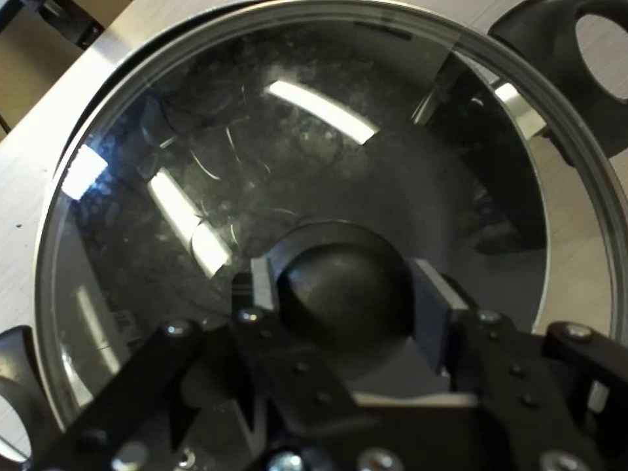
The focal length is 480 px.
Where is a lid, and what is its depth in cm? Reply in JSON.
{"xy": [302, 120], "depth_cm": 21.7}
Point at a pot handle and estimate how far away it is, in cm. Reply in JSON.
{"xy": [534, 28], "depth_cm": 22.0}
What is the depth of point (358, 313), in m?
0.154
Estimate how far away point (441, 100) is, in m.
0.215
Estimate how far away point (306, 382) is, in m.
0.094
